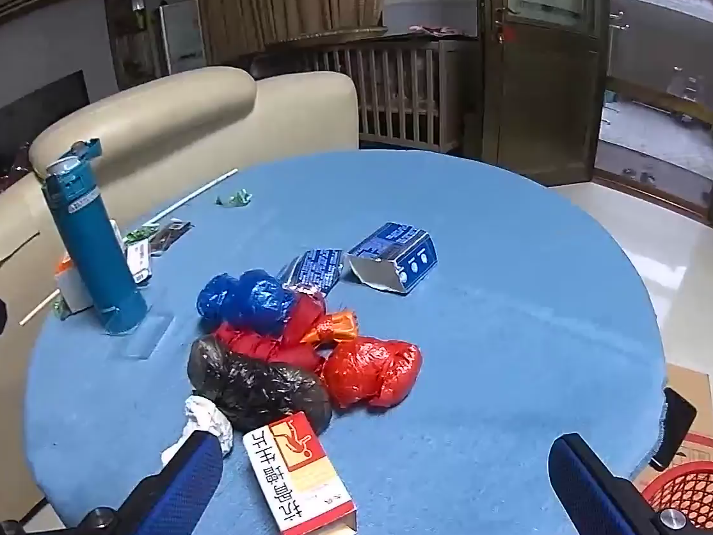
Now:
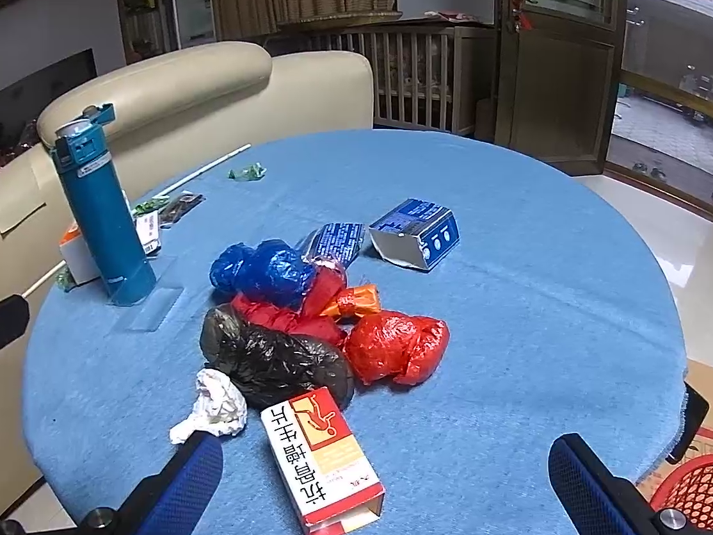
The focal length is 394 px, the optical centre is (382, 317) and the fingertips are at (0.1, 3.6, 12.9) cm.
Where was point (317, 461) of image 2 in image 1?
[294, 482]
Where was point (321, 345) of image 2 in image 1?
[299, 372]
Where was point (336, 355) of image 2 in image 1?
[313, 381]
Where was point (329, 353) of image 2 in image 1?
[306, 379]
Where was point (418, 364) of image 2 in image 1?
[392, 387]
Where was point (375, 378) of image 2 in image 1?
[351, 402]
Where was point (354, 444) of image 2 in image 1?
[328, 465]
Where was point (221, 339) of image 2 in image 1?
[205, 368]
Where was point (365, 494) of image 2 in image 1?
[337, 511]
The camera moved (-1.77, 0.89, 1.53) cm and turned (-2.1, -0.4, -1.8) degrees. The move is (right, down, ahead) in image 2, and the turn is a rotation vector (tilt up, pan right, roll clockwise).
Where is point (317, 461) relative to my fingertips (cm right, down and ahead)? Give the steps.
Match in image 1: (294, 482)
Lens distortion: too large to triangulate
Estimated depth ≈ 20.7 cm
Right of the camera ≈ -3.6 cm
Down from the camera ≈ 8.0 cm
Offset = (right, down, depth) - fingertips = (-3.6, 8.0, 20.7) - (0.1, 3.6, 12.9) = (-3.7, 4.4, 7.8) cm
Would the fingertips close on that exact spot? no
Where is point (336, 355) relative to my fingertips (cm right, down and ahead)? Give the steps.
Match in image 1: (313, 381)
Lens distortion: small
Corrected for the turn = (313, 381) rotated by (2.1, 0.4, 1.8) degrees = (314, 364)
Shift in x = 314 - 336 = -22 px
Pixels from centre = 314 - 382 = -68 px
Depth = (focal length × move right - pixels from centre × move ahead) / shift = (394 × (-1.77) - (-68) × 1.53) / (-22) = (-697.38 - (-104.04)) / (-22) = -593.34 / (-22) = 27.0 cm
Right of the camera = (x - centre x) × depth / focal length = (336 - 382) × 27.0 / 394 = -3.2 cm
Down from the camera = (y - centre y) × depth / focal length = (355 - 317) × 27.0 / 394 = 2.6 cm
Offset = (right, down, depth) - fingertips = (-3.2, 2.6, 27.0) - (0.1, 3.6, 12.9) = (-3.3, -1.0, 14.1) cm
Would the fingertips close on that exact spot? no
